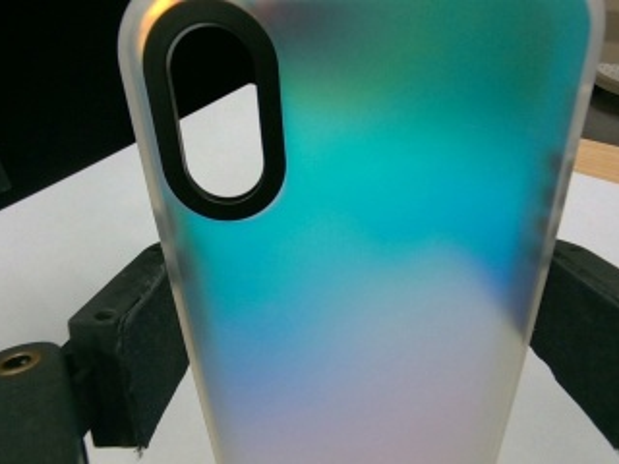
Depth check: which is nearer the camera, the phone case at (360,240) or pixel (29,285)?
Answer:
The phone case at (360,240).
Quick check: how far is pixel (29,285) from the phone case at (360,240) in cm?
Answer:
34.3 cm.
How far away from the viewer does pixel (202,157) sit in cm?
Answer:
44.5 cm.
How much distance separates the camera from pixel (269,362) in cm?
Answer:
7.7 cm.
So how far is pixel (4,325) from pixel (374,271) in cm?
Answer:
32.4 cm.
How far into the scene is pixel (279,387), counting from the camera in cm?
Answer:
7.9 cm.
Pixel (4,325) is how far from the camera in cm?
Answer:
29.7 cm.
At what distance from the camera does pixel (585,260) appear in cm?
Answer:
7.6 cm.
